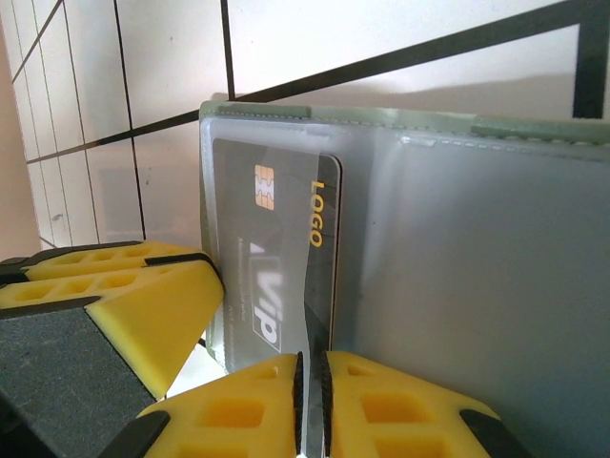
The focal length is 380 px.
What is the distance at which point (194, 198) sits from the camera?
6.21 inches

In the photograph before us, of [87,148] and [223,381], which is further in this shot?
[87,148]

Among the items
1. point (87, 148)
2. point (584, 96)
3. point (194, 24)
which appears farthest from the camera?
point (87, 148)

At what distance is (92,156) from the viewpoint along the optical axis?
26.0 cm

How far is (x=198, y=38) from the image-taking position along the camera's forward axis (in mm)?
137

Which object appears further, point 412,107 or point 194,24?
point 194,24

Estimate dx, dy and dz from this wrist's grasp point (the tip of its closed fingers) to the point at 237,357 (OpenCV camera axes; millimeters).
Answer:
(-27, 12, 47)

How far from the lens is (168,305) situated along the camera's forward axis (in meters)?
0.114

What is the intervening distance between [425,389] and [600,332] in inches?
1.17

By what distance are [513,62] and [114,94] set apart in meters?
0.209

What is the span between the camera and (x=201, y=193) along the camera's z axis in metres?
0.146

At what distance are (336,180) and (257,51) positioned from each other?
0.056 metres

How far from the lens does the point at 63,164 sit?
33.4 centimetres

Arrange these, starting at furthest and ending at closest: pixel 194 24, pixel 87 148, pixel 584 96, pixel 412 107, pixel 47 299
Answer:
pixel 87 148 > pixel 194 24 > pixel 47 299 > pixel 412 107 > pixel 584 96

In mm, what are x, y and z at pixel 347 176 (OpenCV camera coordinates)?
(9, -12, 83)

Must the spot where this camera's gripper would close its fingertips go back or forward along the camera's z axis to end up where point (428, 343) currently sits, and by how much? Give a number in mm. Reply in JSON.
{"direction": "back", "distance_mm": 18}

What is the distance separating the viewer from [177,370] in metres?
0.113

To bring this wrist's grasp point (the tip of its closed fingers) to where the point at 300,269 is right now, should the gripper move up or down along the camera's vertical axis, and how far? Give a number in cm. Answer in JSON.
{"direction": "up", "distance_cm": 2.5}

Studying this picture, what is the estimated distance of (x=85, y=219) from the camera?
0.304 metres

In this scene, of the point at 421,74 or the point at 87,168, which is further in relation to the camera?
the point at 87,168

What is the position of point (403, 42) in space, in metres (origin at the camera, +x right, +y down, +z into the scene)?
(0.021, -0.040, 0.078)

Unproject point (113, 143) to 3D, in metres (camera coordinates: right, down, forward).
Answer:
(-0.114, -0.053, 0.224)

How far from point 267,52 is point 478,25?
0.205 feet

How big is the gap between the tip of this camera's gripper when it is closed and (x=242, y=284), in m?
0.044

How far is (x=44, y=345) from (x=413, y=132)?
10.4 centimetres

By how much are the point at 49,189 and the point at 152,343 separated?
0.384 metres

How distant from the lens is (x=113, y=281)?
11.7 cm
